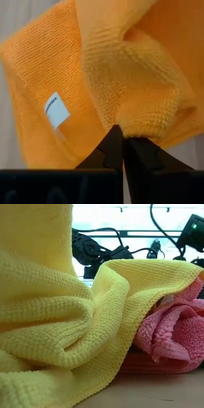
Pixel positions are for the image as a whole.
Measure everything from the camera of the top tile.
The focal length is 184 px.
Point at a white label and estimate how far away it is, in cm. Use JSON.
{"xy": [56, 110], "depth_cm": 13.4}
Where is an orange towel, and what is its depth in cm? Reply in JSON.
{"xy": [144, 127], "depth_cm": 8.7}
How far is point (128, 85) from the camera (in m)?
0.104
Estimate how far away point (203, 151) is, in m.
0.133
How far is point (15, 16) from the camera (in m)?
0.189
